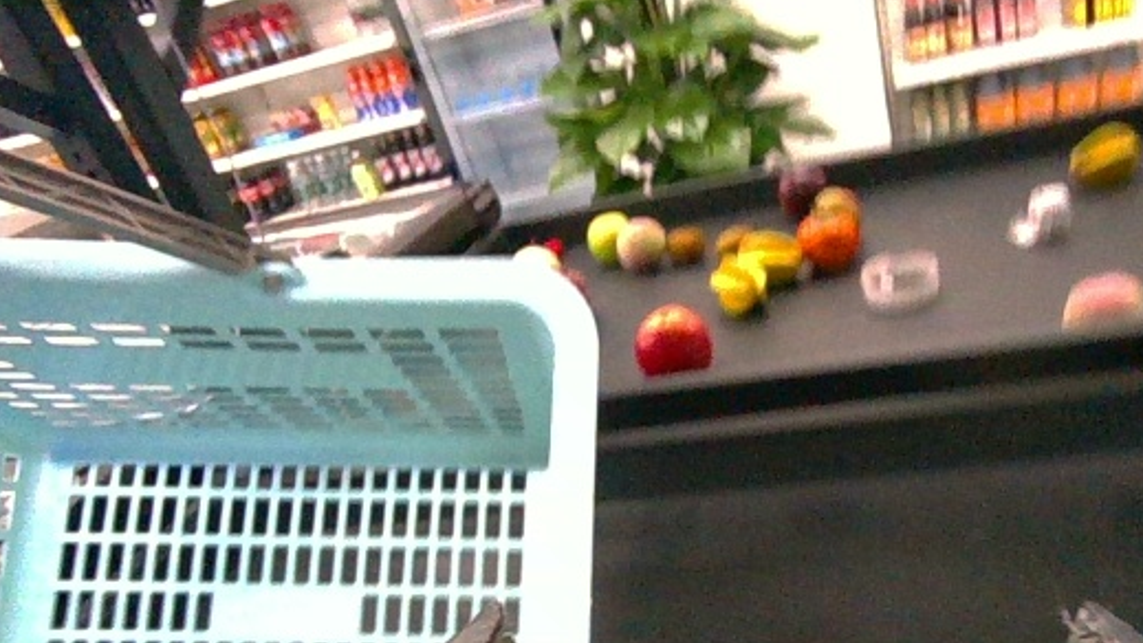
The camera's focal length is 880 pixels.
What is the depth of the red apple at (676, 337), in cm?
105.4
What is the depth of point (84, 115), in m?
0.79
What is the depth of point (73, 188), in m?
0.28
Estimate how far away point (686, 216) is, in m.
1.62
